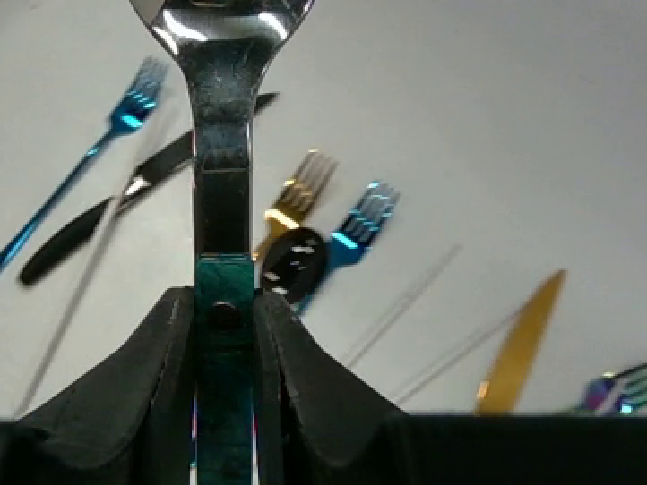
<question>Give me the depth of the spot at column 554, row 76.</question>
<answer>0.518 meters</answer>
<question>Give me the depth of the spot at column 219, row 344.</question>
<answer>0.130 meters</answer>
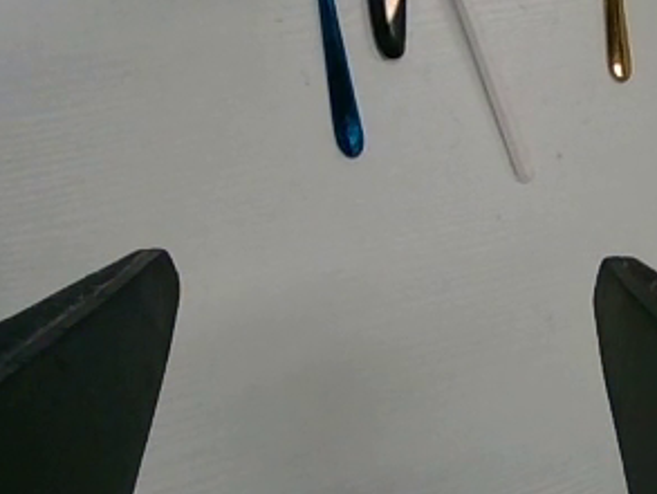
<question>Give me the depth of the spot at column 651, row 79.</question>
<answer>0.386 meters</answer>
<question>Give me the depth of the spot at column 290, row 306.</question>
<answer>0.355 meters</answer>
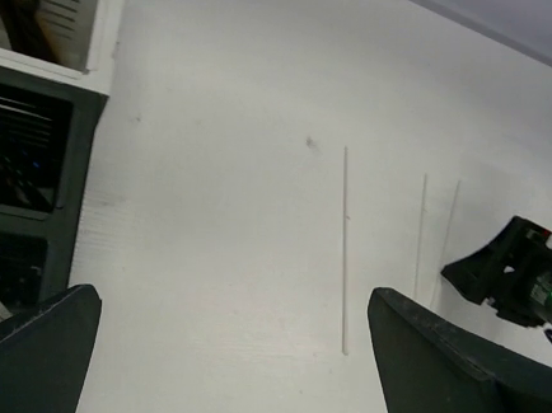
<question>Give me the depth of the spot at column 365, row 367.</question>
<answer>0.515 meters</answer>
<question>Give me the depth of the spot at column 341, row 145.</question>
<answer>0.578 meters</answer>
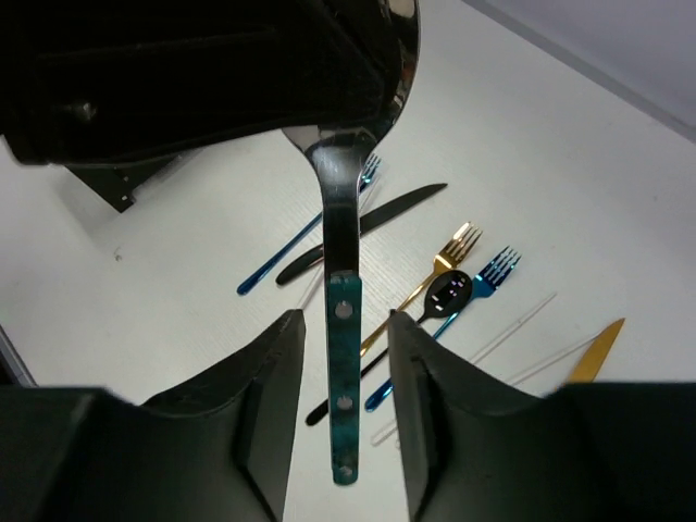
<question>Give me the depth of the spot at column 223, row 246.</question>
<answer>0.472 meters</answer>
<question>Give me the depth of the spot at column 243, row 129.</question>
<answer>0.105 meters</answer>
